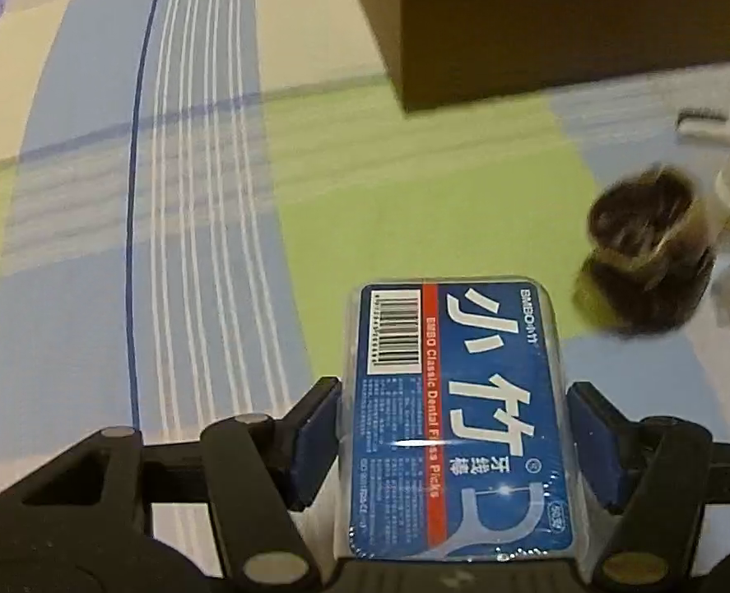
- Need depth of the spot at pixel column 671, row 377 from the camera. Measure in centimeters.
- Approx. 21.7 cm
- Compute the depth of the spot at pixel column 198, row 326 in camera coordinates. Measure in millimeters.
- Approx. 245 mm
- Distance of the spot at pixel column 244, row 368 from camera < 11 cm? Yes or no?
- No
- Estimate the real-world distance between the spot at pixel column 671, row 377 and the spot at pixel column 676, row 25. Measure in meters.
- Approx. 0.197 m
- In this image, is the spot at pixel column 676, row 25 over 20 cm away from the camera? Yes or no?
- Yes
